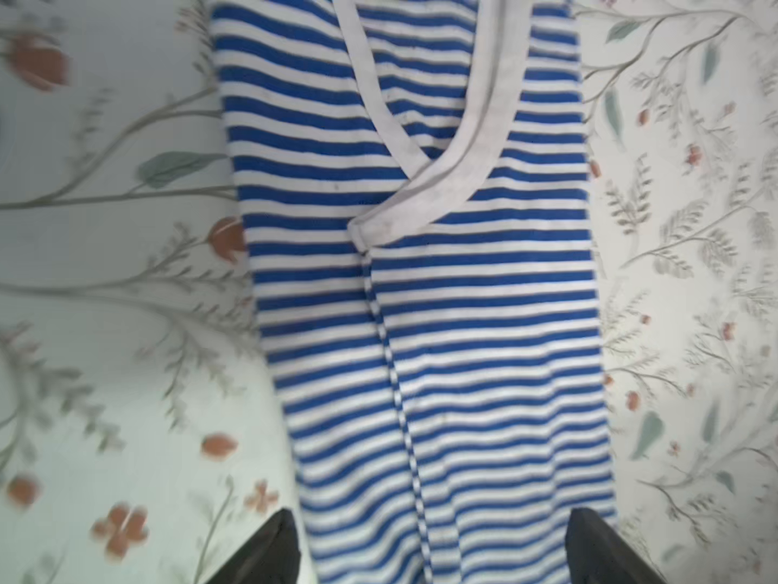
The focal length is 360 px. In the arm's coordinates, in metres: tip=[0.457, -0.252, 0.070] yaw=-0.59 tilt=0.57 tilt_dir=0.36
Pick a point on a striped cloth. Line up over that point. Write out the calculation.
Striped cloth: at (430, 338)
Going straight down, the gripper lands at: (384, 448)
Error right in the picture ≈ 0.020 m
Error up in the picture ≈ 0.044 m
Picture right, in the arm's axes = (cos(yaw), sin(yaw)) = (cos(-0.59), sin(-0.59)) = (0.831, -0.556)
Picture up, in the arm's axes = (-sin(yaw), cos(yaw)) = (0.556, 0.831)
Move = error right × picture right + error up × picture up = 0.020 × (0.831, -0.556) + 0.044 × (0.556, 0.831) = (0.041, 0.025) m
Target = tip + move = (0.457, -0.252) + (0.041, 0.025) = (0.498, -0.227) m
Length of the move = √(0.041² + 0.025²) = 0.048 m
Lined up before moving (within 0.02 m)? 0.048 ≥ 0.02, so no
